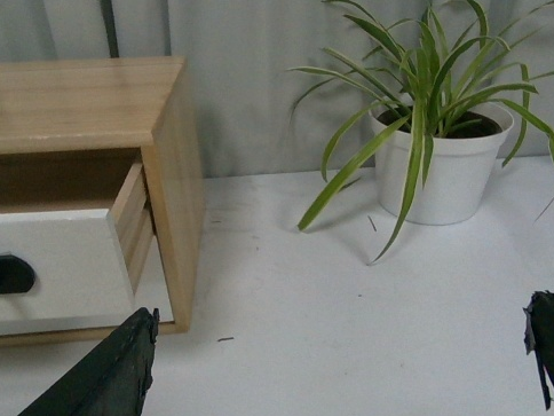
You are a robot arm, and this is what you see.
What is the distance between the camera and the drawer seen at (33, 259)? 26.4cm
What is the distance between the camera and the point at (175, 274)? 41.9cm
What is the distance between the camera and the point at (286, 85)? 67.2cm
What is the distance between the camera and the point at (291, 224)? 63.6cm
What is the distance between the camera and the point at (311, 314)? 48.1cm
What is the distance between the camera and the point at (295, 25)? 62.5cm
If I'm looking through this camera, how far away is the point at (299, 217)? 64.9cm
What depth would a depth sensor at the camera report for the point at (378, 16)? 63.1cm
